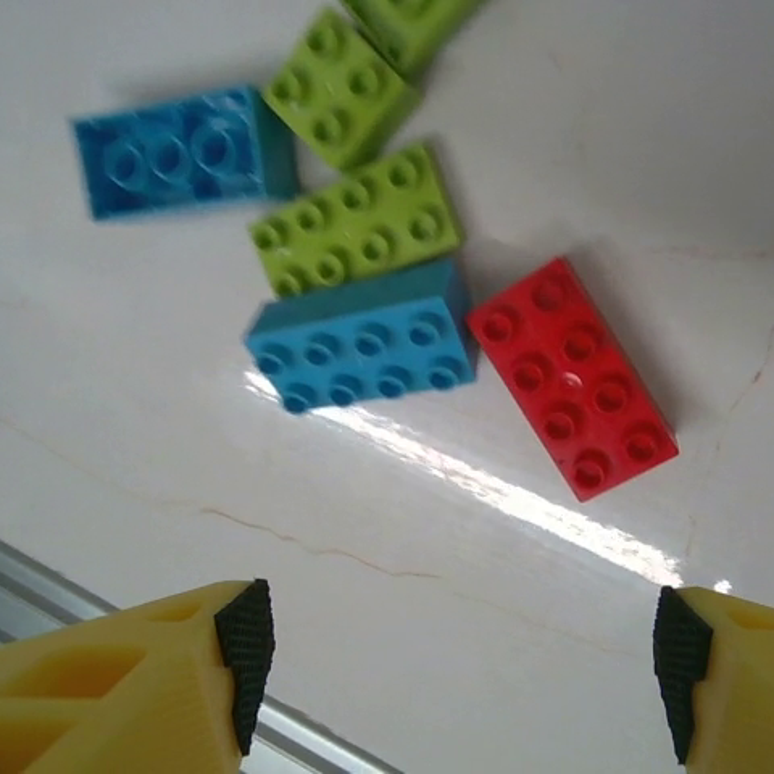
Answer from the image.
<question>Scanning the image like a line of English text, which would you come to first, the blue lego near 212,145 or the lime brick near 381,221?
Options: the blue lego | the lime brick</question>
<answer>the blue lego</answer>
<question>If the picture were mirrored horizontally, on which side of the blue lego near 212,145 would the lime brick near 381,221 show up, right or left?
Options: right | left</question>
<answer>left</answer>
